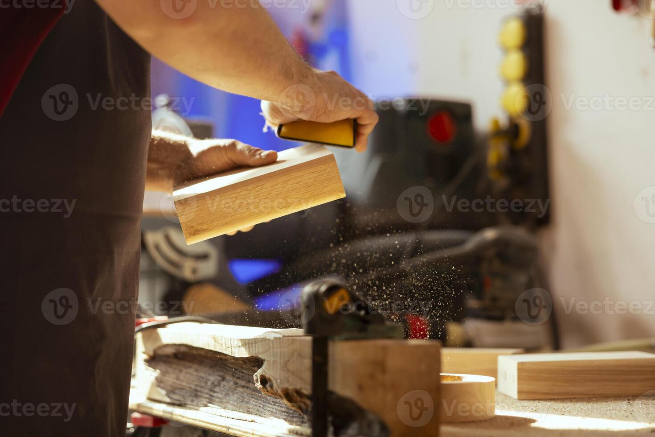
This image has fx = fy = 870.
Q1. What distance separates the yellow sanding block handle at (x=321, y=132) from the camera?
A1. It's roughly 42.7 in from the lens.

